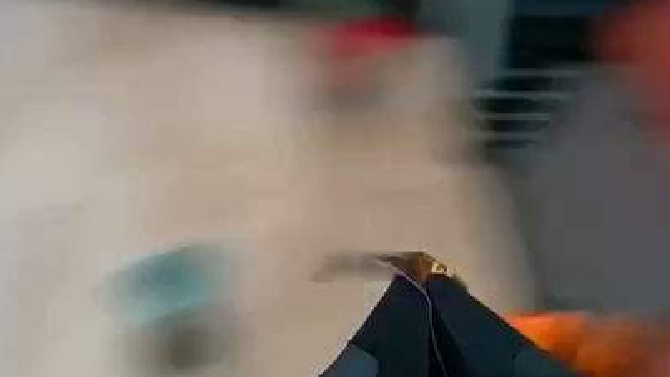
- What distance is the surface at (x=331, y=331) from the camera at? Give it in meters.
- 0.417 meters
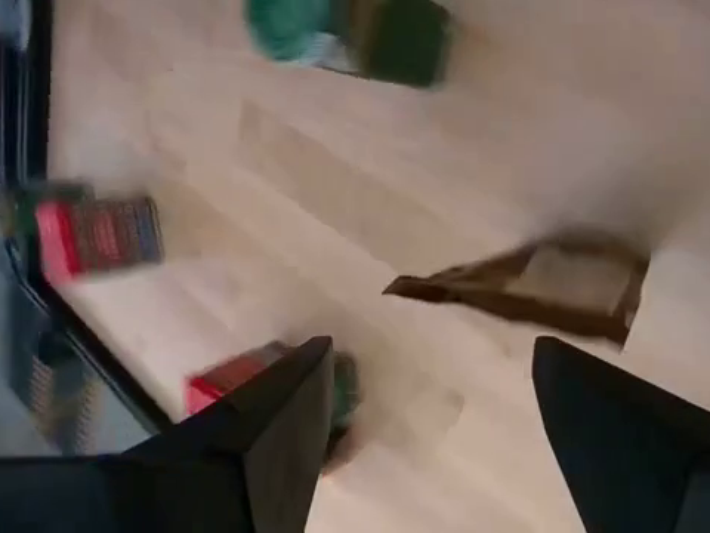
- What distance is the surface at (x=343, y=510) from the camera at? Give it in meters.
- 0.386 meters
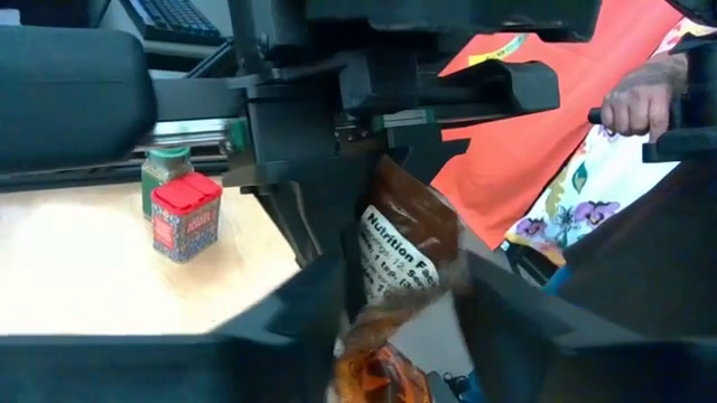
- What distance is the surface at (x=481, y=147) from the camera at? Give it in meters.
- 2.001 meters
